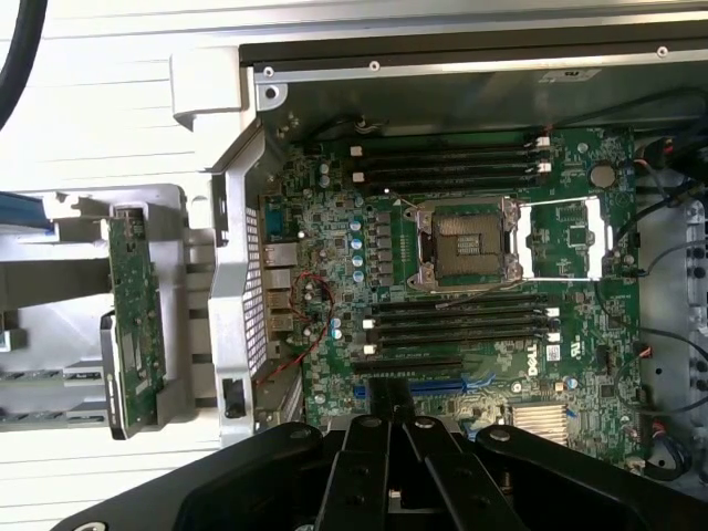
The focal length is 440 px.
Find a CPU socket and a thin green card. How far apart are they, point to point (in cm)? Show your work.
CPU socket: at (466, 242), depth ≈ 35.8 cm
Thin green card: at (135, 320), depth ≈ 31.6 cm
Difference in the image plane ≈ 25.9 cm
Depth difference = 35.8 - 31.6 = 4.2 cm
Straight-line distance = √(difference in the image plane² + depth difference²) = √(25.9² + 4.2²) = 26.2 cm
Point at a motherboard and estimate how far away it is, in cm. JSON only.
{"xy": [466, 333], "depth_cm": 36.1}
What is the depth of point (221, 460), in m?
0.089
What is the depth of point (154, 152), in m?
0.374
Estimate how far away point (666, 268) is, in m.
0.368
